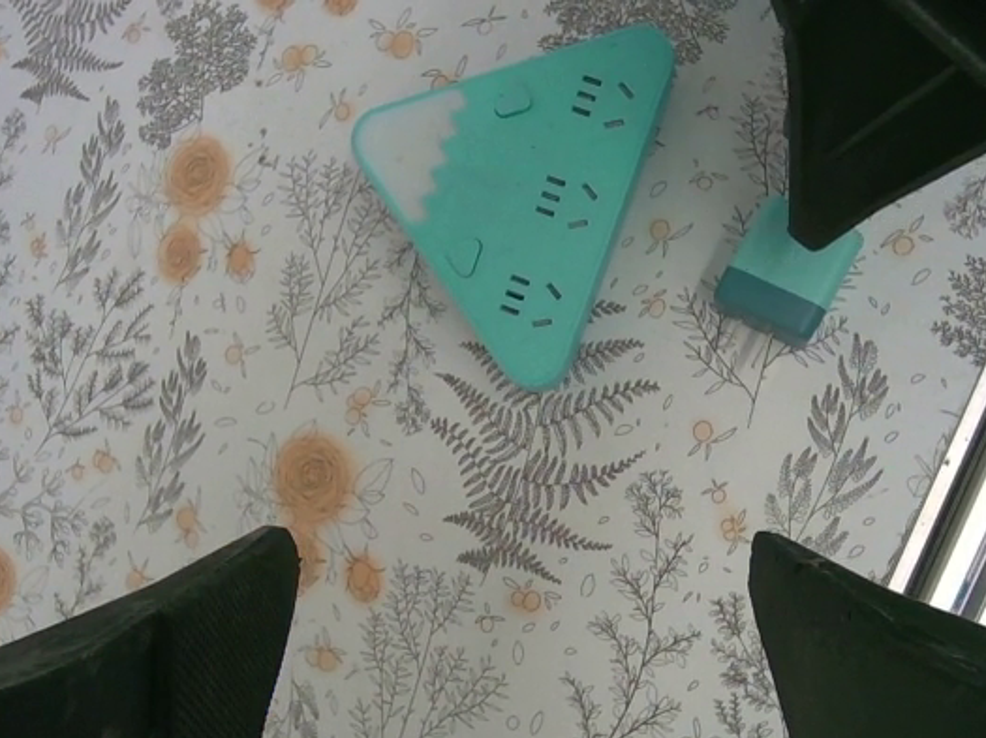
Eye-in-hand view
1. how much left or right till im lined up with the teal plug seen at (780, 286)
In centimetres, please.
right 9.8
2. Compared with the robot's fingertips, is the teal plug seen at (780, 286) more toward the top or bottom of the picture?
top
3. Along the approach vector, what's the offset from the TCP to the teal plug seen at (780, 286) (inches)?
5.8
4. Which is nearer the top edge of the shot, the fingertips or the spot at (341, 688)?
the fingertips
